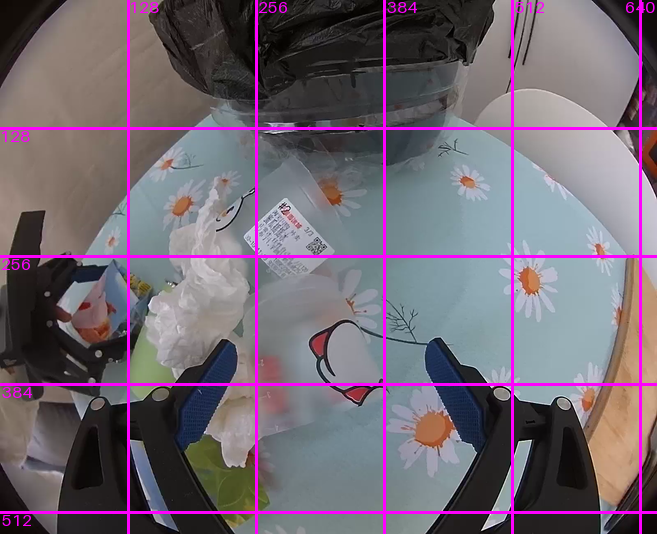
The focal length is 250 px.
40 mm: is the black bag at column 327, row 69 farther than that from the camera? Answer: Yes
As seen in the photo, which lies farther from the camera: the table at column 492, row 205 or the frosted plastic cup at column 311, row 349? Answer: The table
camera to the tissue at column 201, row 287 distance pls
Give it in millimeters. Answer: 110 mm
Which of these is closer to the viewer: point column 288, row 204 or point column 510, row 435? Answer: Point column 510, row 435
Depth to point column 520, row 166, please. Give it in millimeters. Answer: 193 mm
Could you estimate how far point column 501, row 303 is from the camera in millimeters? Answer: 154 mm
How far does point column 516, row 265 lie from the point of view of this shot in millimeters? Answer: 161 mm
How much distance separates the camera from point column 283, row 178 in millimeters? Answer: 124 mm
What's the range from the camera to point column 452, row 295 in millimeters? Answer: 163 mm
